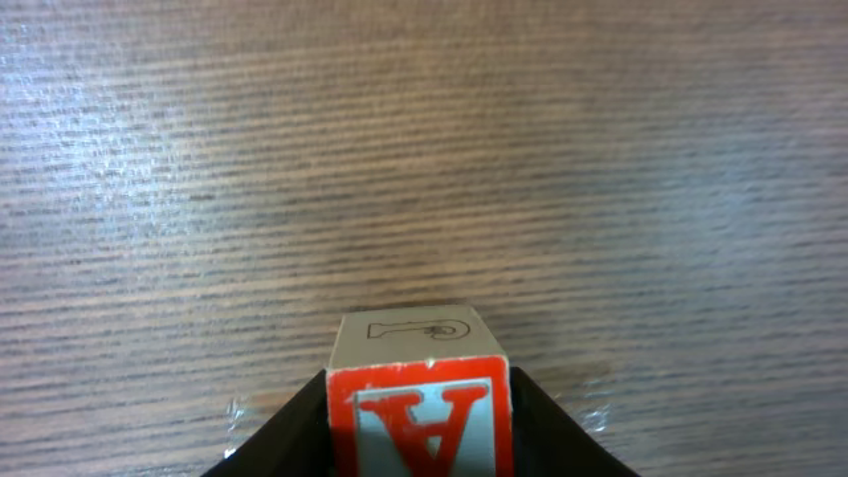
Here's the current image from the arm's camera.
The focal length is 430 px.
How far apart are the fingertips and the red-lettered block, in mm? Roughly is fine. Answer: 30
